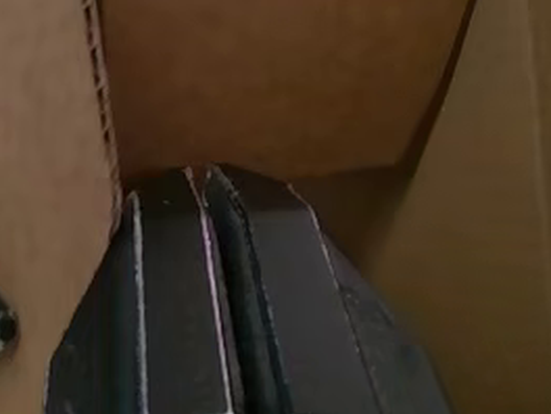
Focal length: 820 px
Quick one: depth of point column 349, row 15 in inches? A rough figure will do.
Answer:
4 inches.
nearer the camera? point column 382, row 44 or point column 259, row 243
Answer:
Point column 259, row 243.
Please identify which of point column 238, row 11 and point column 97, row 99 is nearest the camera.
Answer:
Point column 97, row 99.
Please compute the straight-line distance between point column 259, row 243 and point column 349, row 15. (in inches) A rough figure will do.
Answer:
2 inches.
How far from the camera would you say point column 439, row 15 is in inches? A rough figure will do.
Answer:
5 inches.
